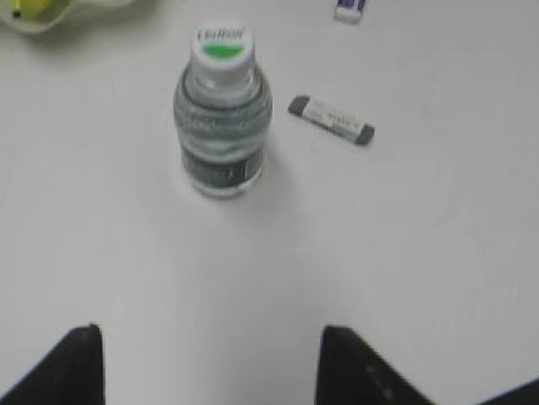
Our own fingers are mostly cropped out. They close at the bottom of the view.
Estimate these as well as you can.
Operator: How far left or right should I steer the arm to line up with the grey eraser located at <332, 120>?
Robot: 9.6 centimeters to the right.
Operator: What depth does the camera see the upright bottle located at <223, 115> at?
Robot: About 32.4 centimeters.
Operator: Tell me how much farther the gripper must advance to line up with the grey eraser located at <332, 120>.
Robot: About 34.8 centimeters.
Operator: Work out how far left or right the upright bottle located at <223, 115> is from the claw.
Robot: 1.1 centimeters to the right.
